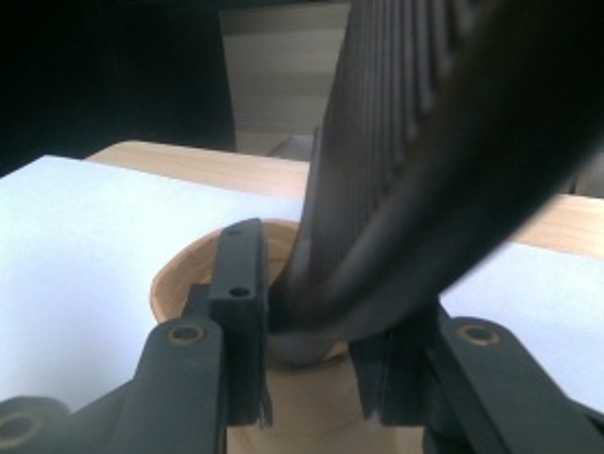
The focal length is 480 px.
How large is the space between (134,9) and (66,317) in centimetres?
119.9

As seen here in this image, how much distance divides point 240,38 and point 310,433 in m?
1.598

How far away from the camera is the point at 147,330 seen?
0.782ft

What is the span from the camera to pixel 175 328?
0.232 ft

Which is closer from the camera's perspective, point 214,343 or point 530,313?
point 214,343

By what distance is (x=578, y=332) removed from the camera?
0.686ft

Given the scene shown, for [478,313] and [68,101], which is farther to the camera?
[68,101]

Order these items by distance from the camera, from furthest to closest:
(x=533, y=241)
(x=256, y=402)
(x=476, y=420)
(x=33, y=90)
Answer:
(x=33, y=90) > (x=533, y=241) > (x=256, y=402) > (x=476, y=420)

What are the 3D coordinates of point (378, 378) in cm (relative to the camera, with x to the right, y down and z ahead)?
(1.3, 2.6, 8.1)

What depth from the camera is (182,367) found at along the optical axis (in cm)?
6.2

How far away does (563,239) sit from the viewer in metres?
0.299

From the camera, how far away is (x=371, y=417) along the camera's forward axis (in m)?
0.085

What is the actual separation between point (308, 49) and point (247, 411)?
1.487 m

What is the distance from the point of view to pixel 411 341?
0.255ft

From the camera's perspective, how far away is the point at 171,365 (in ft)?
0.203

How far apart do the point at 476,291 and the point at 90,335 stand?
7.75 inches

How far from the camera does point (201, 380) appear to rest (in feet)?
0.194

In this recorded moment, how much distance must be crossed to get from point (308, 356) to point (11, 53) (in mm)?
1451

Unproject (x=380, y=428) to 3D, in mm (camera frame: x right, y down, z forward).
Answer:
(16, 41, 98)

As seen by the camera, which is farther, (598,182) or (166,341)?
(598,182)

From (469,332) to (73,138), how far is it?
1.533m

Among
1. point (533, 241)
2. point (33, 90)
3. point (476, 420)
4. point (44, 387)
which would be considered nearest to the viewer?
point (476, 420)

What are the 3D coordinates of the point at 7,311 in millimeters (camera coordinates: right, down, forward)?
(-175, 50, 267)
